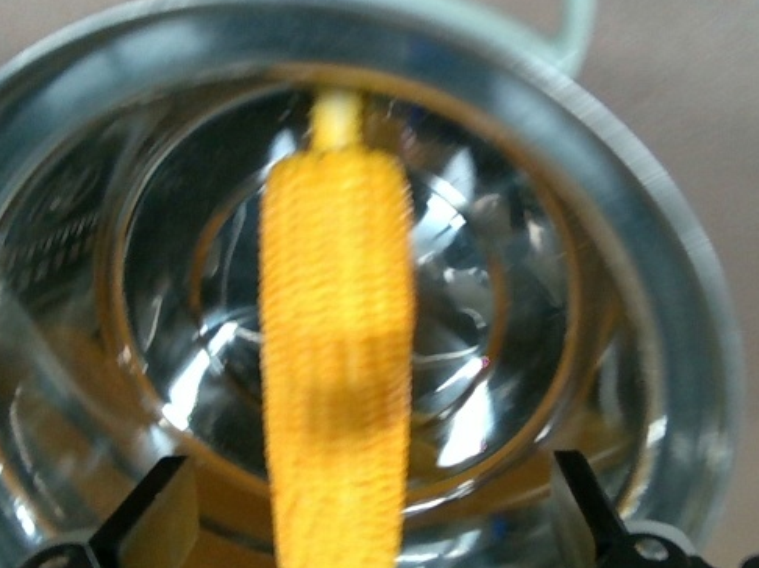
Please say distance from gripper finger tip until the steel steamer pot near (x=88, y=333).
[1] 14.2 cm
[2] 9.7 cm
[3] 6.7 cm
-> 1
From the gripper's perspective, how far above or below its aim is the corn near (x=338, y=300)?
[1] 3.8 cm down
[2] 3.8 cm up
-> 2
How much do the fingers need to go left or right to get in line with the corn near (x=338, y=300)?
-> 1.3 cm left
Is the corn near (x=338, y=300) beyond where the jaws end up after a 6 cm advance along their pointing direction?
[1] No
[2] Yes
-> 1
